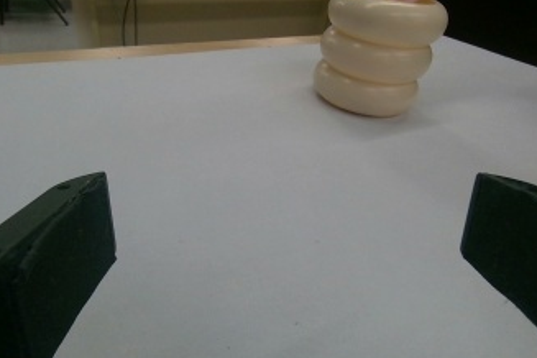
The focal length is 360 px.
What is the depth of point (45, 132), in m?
0.254
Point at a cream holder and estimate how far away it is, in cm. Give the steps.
Pixel: (383, 30)
Edge pixels: (322, 40), (428, 63)
Size in pixels = sqrt((428 - 322)**2 + (63 - 40)**2) = 108 px
Physical size ~ 9.5 cm
Distance from the camera = focal length * physical size / size in pixels = 360 * 9.5 / 108 = 31.7 cm
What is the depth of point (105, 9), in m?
1.389
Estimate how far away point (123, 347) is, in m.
0.142
